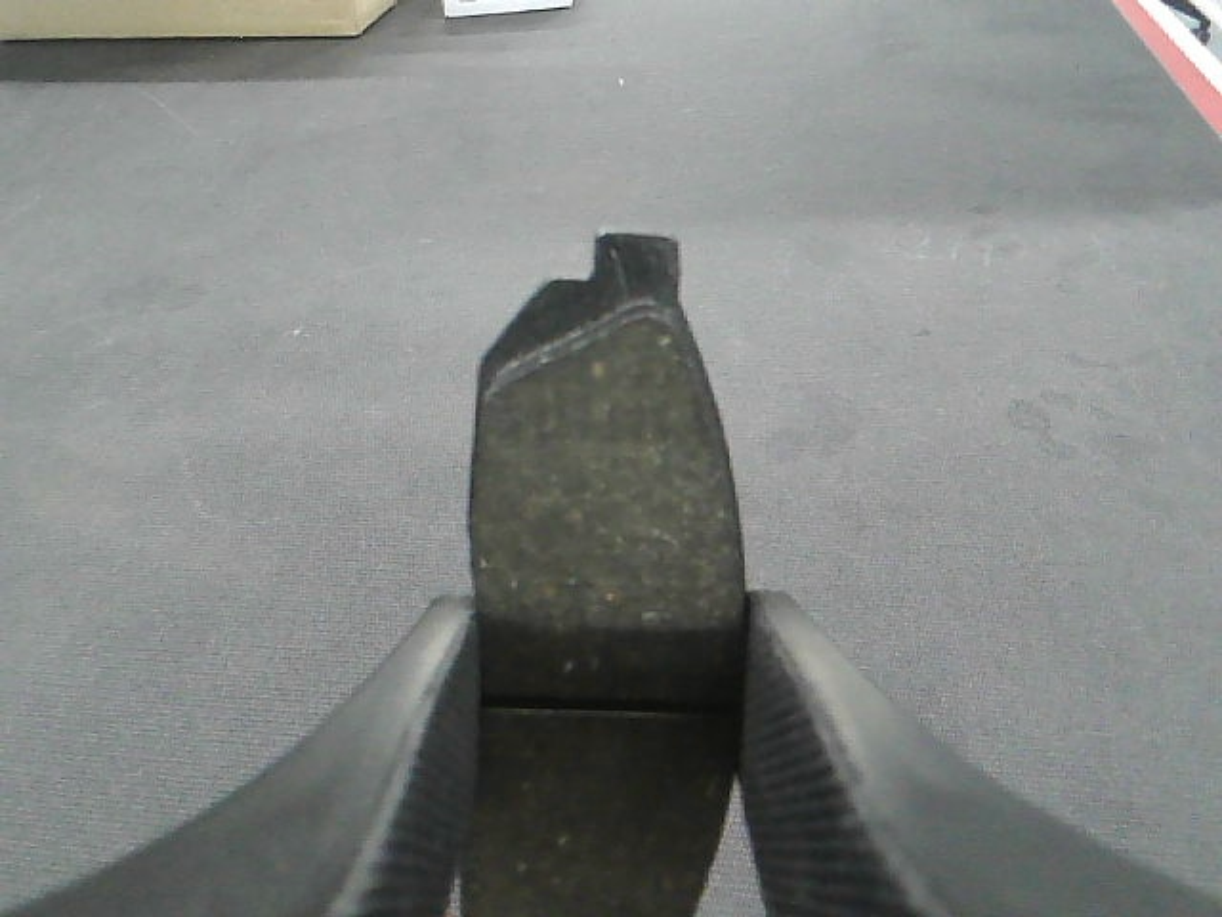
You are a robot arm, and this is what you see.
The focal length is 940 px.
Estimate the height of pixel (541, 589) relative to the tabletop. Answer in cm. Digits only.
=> 22.3
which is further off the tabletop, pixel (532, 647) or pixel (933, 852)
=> pixel (933, 852)
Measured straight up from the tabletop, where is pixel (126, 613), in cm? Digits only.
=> 0.0
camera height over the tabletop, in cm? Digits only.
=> 31.8
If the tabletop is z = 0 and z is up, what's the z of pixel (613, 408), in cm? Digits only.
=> 23.8
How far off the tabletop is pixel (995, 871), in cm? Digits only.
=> 25.2
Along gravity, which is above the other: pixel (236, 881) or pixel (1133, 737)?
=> pixel (236, 881)
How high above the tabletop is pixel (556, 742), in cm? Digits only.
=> 20.7
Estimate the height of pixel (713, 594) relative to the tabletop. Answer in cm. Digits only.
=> 22.3
